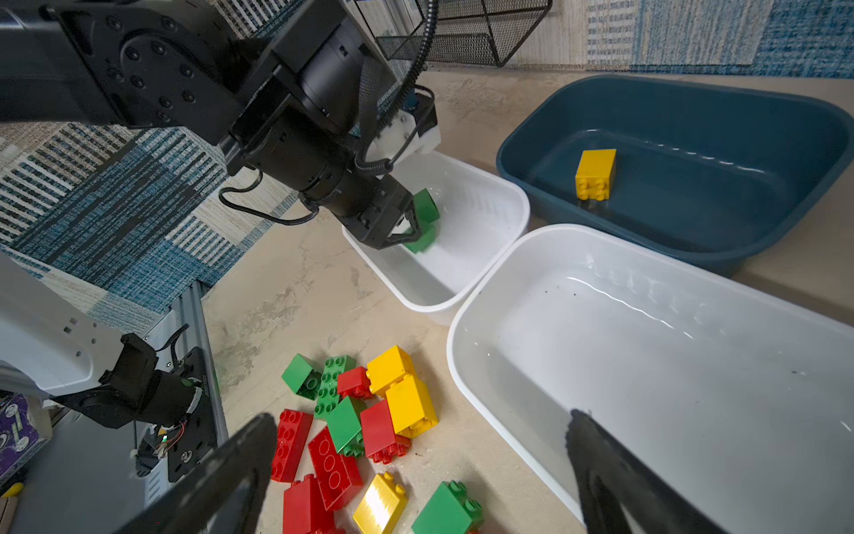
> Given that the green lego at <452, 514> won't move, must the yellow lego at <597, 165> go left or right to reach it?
Left
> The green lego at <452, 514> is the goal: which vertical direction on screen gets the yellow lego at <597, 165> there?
Down
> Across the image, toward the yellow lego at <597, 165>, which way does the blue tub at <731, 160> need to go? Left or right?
Left
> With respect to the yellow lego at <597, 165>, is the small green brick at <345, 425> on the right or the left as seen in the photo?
Left
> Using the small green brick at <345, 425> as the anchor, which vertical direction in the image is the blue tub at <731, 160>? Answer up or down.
Up
